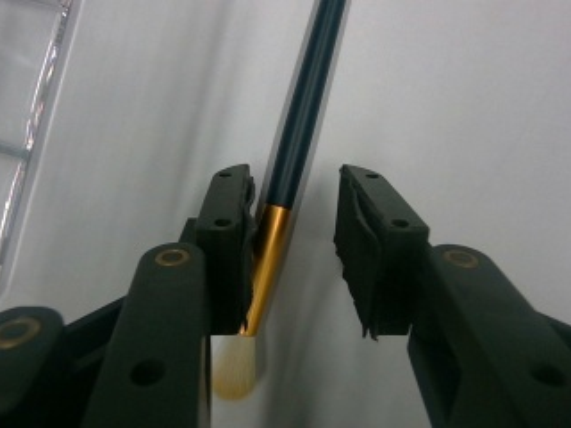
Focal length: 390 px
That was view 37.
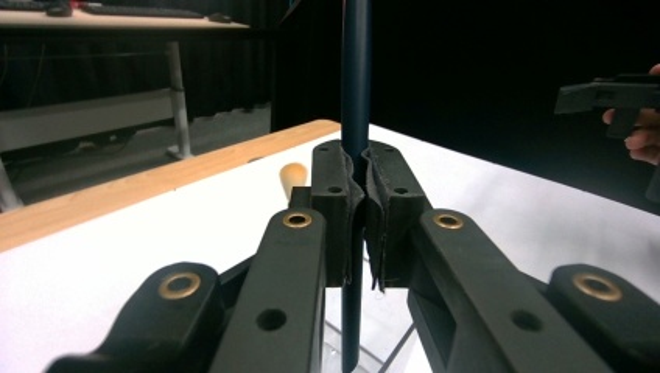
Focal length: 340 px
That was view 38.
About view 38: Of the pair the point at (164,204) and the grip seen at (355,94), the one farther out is the point at (164,204).
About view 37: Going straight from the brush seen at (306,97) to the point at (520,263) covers 7.9 centimeters.
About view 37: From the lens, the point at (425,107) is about 11.3 centimeters away.
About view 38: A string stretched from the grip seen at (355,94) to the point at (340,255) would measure 4.2 centimeters.
